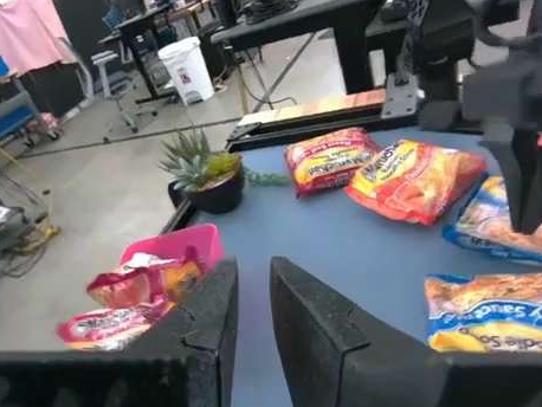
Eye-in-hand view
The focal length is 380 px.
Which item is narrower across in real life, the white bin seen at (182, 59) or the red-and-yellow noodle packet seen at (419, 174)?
The red-and-yellow noodle packet
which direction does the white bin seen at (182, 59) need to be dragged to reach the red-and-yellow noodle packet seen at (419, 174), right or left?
Right
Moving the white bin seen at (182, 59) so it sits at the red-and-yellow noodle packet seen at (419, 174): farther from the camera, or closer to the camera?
Closer
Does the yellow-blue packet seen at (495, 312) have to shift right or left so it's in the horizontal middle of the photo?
Left
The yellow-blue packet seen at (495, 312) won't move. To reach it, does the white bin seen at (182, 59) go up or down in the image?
Down
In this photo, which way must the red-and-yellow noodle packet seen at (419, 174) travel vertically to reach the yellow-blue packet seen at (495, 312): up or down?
Down
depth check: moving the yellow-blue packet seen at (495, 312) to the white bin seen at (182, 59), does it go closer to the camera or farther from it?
Farther
